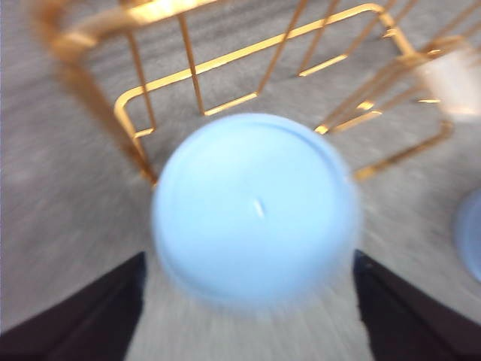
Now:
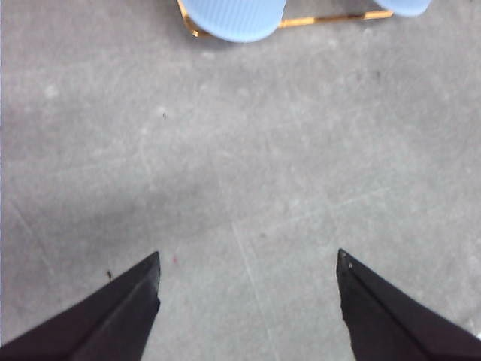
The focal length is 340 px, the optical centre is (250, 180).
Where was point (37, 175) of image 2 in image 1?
out of view
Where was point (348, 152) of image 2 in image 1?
out of view
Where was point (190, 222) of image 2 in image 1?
out of view
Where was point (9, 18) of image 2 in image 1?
out of view
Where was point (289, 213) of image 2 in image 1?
out of view
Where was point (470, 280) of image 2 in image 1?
out of view
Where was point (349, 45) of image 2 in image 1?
[397, 205]
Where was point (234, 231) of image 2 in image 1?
out of view
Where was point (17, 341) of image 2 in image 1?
on the gripper
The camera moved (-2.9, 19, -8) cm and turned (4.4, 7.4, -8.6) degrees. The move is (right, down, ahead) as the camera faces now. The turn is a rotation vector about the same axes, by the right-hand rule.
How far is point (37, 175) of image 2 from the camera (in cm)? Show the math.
Same point in image 1: out of view, so can't triangulate
Depth by eye: about 23.7 cm
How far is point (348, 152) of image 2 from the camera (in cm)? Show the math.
Same point in image 1: out of view, so can't triangulate
Depth by eye: about 31.5 cm
